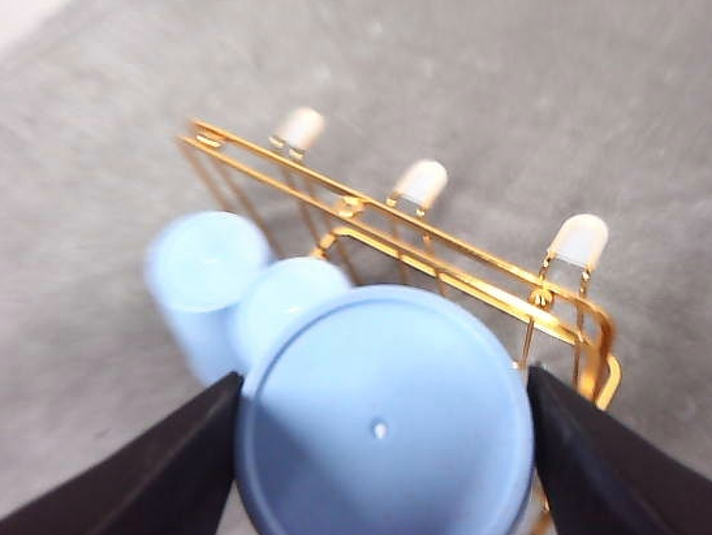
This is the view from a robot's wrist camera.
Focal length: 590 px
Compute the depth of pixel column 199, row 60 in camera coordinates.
About 61.6 cm.
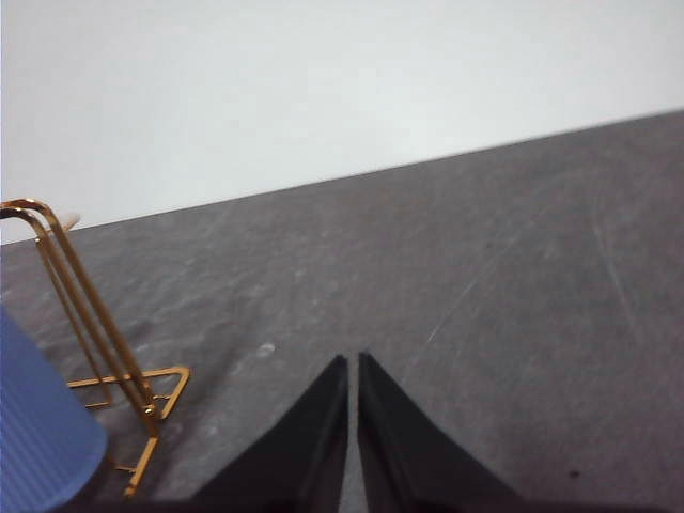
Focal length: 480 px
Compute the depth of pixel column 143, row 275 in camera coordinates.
About 56.8 cm.
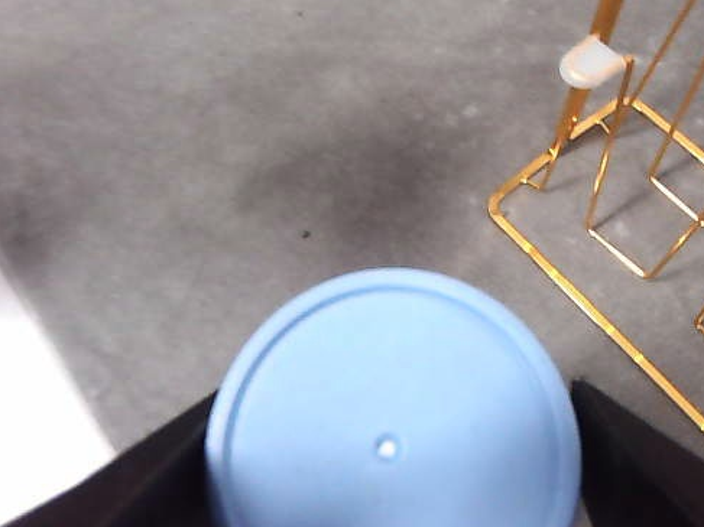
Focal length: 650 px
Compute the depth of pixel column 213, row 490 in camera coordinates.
About 10.0 cm.
